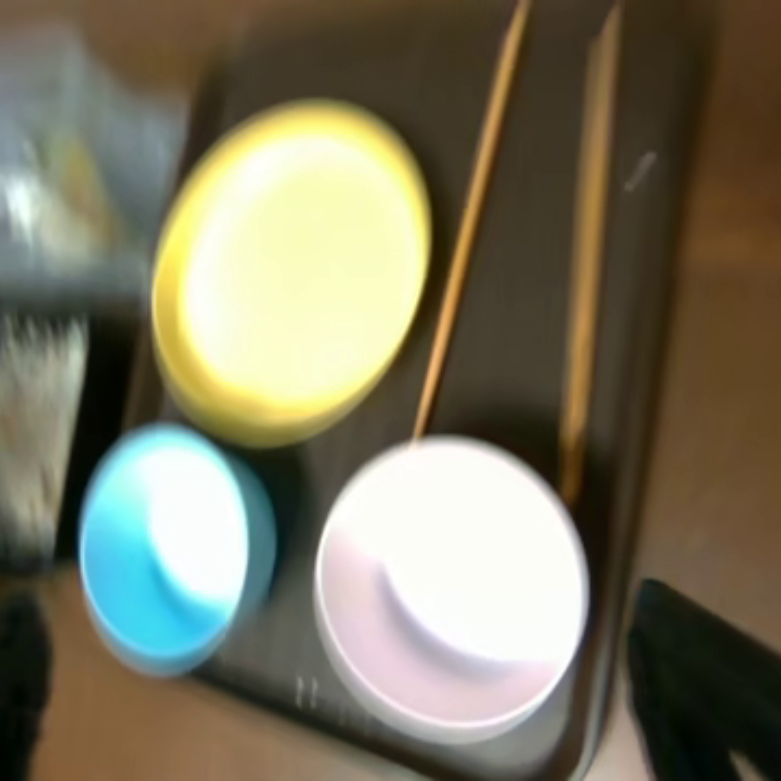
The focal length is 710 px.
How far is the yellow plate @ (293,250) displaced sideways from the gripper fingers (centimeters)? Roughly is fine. 2 cm left
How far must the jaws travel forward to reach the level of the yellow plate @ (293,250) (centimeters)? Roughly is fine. 34 cm
